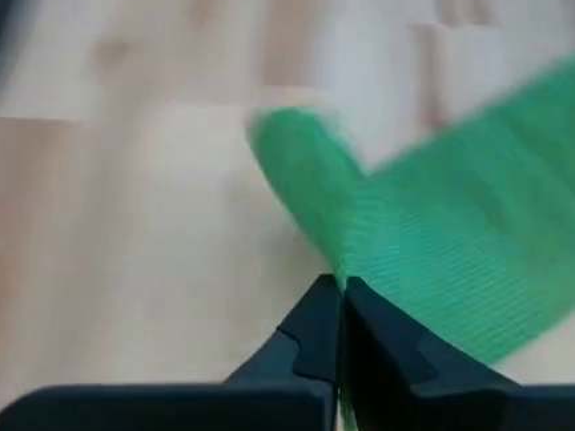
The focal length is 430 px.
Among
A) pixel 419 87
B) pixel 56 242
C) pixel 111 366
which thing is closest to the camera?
pixel 111 366

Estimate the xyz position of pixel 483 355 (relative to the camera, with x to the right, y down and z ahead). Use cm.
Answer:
(7.7, 5.5, 16.6)

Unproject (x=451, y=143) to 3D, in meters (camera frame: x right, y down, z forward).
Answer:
(0.079, -0.035, 0.204)

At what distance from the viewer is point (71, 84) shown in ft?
0.76

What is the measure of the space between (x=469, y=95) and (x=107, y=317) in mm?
202

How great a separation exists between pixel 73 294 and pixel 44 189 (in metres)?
0.06

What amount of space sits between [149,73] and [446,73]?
15.8 centimetres

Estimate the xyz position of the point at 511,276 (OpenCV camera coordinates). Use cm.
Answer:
(9.4, 2.5, 17.7)

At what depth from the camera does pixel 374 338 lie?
0.239 feet

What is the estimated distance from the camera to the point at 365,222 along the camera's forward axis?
0.19 meters

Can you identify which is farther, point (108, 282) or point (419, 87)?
point (419, 87)

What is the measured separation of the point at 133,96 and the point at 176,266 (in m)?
0.10

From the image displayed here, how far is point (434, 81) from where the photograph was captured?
223 mm

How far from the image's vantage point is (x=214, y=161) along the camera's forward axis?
20.9 centimetres

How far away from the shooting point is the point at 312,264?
18.6 centimetres

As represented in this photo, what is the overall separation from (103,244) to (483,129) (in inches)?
7.31

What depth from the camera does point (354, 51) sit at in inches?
9.19

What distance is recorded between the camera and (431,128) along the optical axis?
0.21m

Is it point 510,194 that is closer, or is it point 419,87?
point 510,194

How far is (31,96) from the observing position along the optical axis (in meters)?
0.23

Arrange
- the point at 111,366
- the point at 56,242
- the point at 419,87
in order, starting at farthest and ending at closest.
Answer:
the point at 419,87 → the point at 56,242 → the point at 111,366

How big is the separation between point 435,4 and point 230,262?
18.9 centimetres

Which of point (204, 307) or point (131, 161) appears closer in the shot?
point (204, 307)
